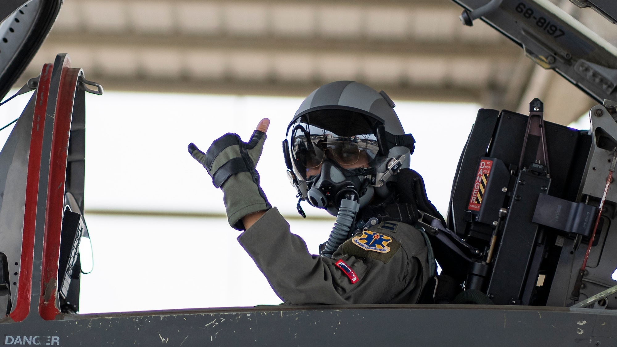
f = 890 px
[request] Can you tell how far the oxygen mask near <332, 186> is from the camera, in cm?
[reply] I'd estimate 223.4 cm.
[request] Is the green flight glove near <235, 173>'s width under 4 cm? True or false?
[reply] False
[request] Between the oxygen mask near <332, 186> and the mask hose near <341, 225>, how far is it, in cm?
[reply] About 10.0 cm, straight-line.
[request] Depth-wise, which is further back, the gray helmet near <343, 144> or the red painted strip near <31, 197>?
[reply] I'd go with the gray helmet.
